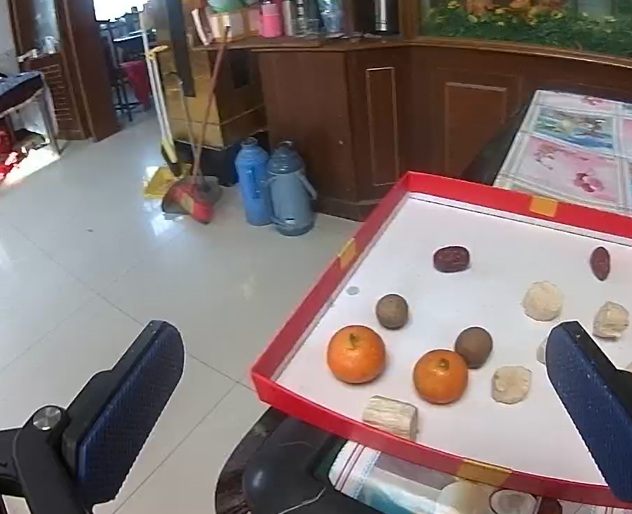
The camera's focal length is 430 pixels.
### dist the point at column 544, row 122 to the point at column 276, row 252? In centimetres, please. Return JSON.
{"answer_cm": 129.0}

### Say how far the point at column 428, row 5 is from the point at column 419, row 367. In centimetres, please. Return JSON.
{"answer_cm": 153.1}

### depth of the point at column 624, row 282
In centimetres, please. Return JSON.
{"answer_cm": 29.3}

